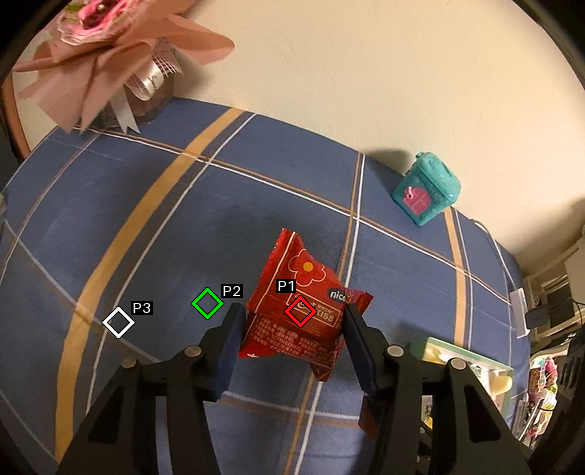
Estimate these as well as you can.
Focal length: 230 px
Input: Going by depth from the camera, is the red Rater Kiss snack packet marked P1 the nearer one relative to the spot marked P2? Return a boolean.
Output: true
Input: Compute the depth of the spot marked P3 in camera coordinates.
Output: 6.0 inches.
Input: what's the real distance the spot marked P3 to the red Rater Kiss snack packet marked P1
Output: 6.7 inches or so.
